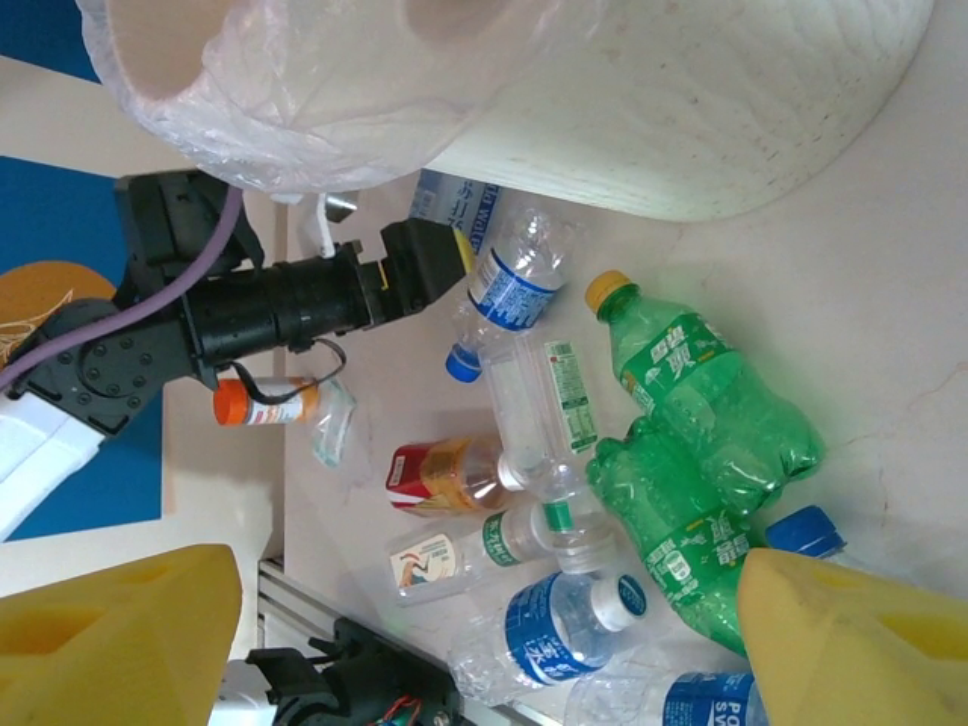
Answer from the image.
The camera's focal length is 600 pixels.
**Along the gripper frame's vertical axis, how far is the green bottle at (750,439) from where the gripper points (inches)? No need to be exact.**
4 inches down.

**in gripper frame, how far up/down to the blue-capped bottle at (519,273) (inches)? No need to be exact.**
2 inches down.

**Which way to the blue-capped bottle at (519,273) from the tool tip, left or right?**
Right.

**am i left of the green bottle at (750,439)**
Yes.

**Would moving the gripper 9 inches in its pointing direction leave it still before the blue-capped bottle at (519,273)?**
Yes.

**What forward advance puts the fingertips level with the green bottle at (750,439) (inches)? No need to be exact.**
Approximately 7 inches.

